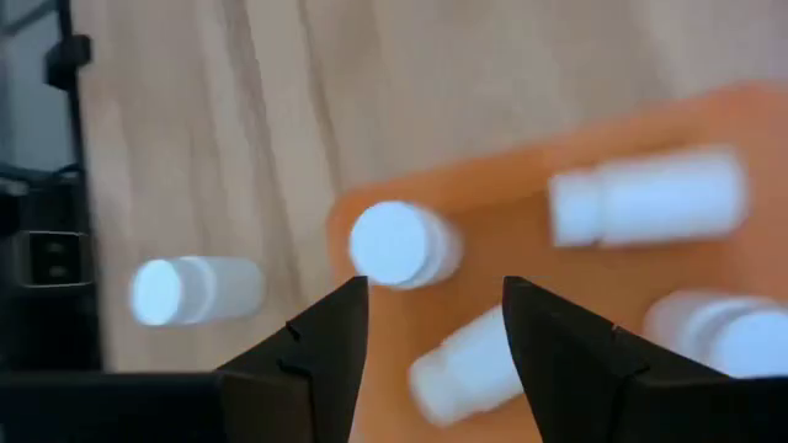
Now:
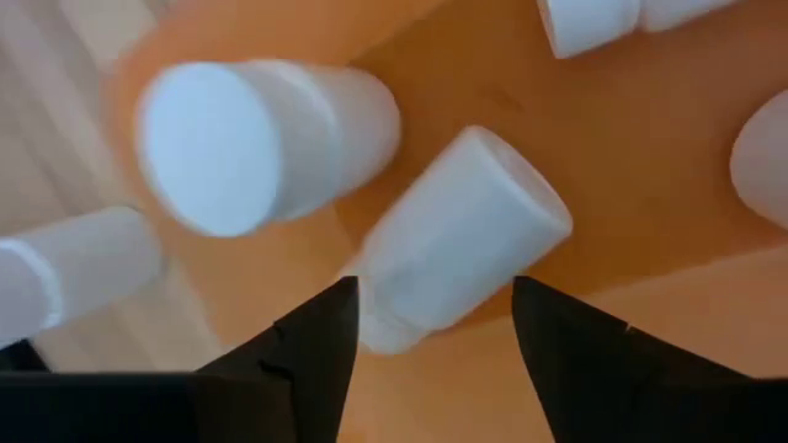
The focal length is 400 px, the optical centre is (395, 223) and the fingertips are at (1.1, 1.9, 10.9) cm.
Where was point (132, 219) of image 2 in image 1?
[254, 270]
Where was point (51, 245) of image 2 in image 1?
[217, 268]
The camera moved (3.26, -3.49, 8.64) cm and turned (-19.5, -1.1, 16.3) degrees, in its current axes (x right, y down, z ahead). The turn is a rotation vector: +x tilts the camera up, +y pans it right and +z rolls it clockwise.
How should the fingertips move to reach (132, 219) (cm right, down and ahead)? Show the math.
Match in image 1: (254, 270)
Lens distortion: small
Without the rotation = (254, 270) rotated by (19.5, 1.1, -16.3) degrees = (262, 171)
Parallax in x = 262 - 132 = 130 px
Pixels from centre = 262 - 395 = -133 px
Depth = (focal length × move right - pixels from centre × move ahead) / parallax = (400 × 3.26 - (-133) × 8.64) / 130 = (1304 - (-1149.12)) / 130 = 2453.12 / 130 = 18.9 cm
Right of the camera = (x - centre x) × depth / focal length = (132 - 395) × 18.9 / 400 = -12.4 cm
Down from the camera = (y - centre y) × depth / focal length = (219 - 223) × 18.9 / 400 = -0.2 cm
Offset = (right, down, depth) - fingertips = (-12.4, -0.2, 18.9) - (1.1, 1.9, 10.9) = (-13.5, -2.1, 8.0) cm
Between the fingers? no
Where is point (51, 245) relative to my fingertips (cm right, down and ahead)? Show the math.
Match in image 1: (217, 268)
Lens distortion: small
Without the rotation = (217, 268) rotated by (19.5, 1.1, -16.3) degrees = (227, 180)
Parallax in x = 227 - 51 = 176 px
Pixels from centre = 227 - 395 = -168 px
Depth = (focal length × move right - pixels from centre × move ahead) / parallax = (400 × 3.26 - (-168) × 8.64) / 176 = (1304 - (-1451.52)) / 176 = 2755.52 / 176 = 15.7 cm
Right of the camera ≈ -13.7 cm
Down from the camera ≈ 0.9 cm
Offset = (right, down, depth) - fingertips = (-13.7, 0.9, 15.7) - (1.1, 1.9, 10.9) = (-14.8, -1.0, 4.8) cm
Between the fingers? no
